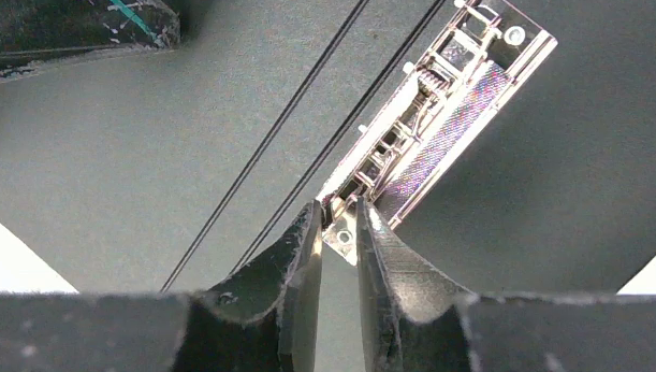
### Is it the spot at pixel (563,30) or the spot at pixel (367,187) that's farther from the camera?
spot at pixel (367,187)

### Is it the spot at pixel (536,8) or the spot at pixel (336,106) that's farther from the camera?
spot at pixel (336,106)

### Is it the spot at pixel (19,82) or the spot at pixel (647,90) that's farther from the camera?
spot at pixel (19,82)

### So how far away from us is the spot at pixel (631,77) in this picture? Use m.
0.129

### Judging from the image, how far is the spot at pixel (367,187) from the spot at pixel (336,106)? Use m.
0.030

